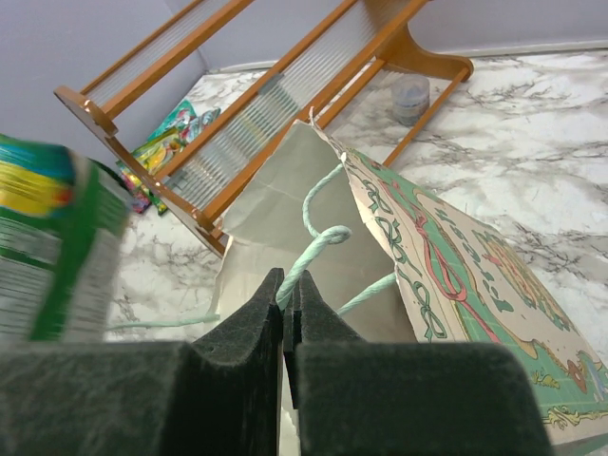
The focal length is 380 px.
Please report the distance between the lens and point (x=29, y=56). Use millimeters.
About 702 mm from the camera.

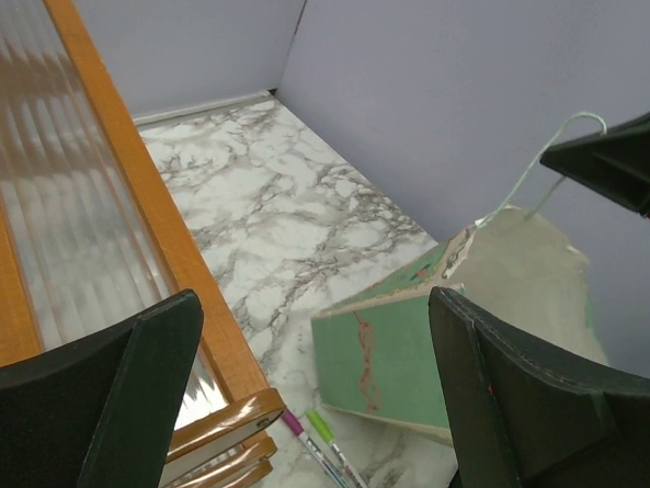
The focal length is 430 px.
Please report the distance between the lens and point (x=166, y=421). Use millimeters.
About 116 mm from the camera.

